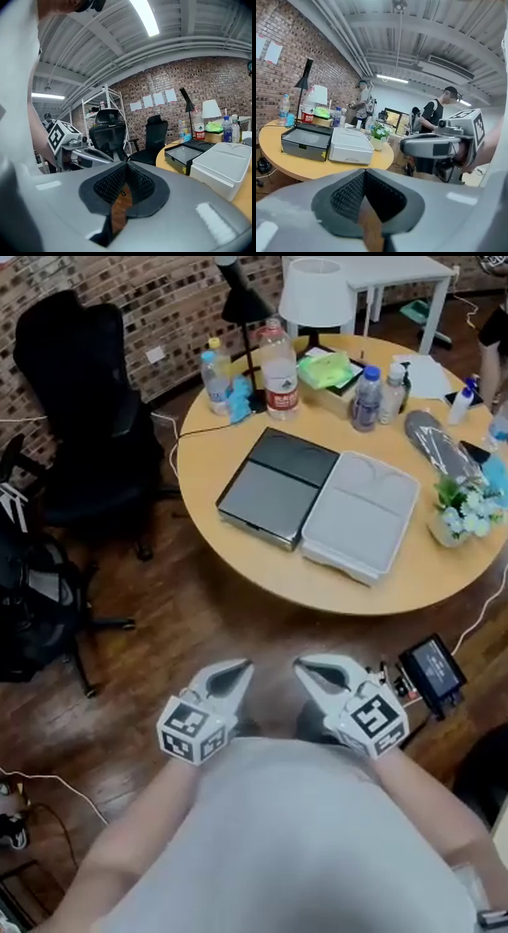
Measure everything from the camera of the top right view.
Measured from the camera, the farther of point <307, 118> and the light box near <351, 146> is point <307, 118>.
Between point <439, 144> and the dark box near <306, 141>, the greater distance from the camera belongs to the dark box near <306, 141>.
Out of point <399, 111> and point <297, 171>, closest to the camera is point <297, 171>.
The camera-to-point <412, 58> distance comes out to 213 centimetres.
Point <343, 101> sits 267 centimetres from the camera.
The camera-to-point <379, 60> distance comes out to 246 centimetres.
